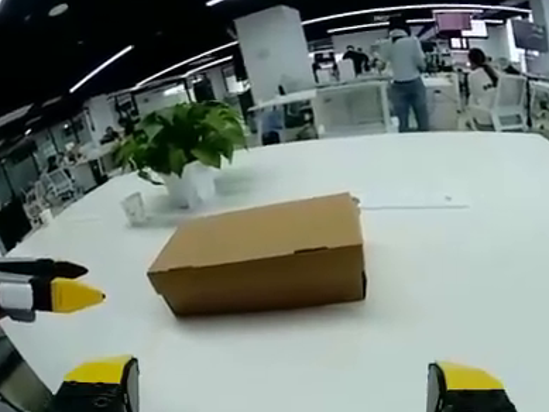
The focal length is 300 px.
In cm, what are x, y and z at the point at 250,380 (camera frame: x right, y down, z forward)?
(-2.8, 19.7, 29.7)

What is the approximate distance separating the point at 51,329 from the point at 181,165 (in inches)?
19.03

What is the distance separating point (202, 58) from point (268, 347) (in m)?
6.205

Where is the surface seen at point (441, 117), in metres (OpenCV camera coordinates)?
(1.752, -0.966, 2.722)

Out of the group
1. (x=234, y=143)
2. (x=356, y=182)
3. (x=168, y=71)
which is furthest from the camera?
(x=168, y=71)

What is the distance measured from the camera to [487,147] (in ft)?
2.478

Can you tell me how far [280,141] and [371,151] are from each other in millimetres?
3506

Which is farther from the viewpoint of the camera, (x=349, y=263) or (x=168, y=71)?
(x=168, y=71)

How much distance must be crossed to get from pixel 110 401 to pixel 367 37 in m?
6.815

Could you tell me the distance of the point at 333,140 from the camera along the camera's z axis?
45.60 inches

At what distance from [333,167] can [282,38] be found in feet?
17.515

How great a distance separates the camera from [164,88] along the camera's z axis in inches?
217.00

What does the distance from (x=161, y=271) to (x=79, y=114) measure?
6474 millimetres

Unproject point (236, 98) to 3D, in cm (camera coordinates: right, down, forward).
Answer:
(-76.4, -216.8, 567.5)

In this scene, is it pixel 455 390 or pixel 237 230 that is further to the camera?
pixel 237 230

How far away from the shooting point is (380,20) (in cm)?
517.3

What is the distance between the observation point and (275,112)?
14.756ft

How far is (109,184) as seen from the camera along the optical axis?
1.673 m

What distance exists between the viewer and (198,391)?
293mm

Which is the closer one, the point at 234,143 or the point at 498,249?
the point at 498,249

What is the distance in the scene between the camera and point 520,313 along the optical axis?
0.255 meters

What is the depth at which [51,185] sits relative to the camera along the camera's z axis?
4.269m

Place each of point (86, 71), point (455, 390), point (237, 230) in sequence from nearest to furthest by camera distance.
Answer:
point (455, 390), point (237, 230), point (86, 71)
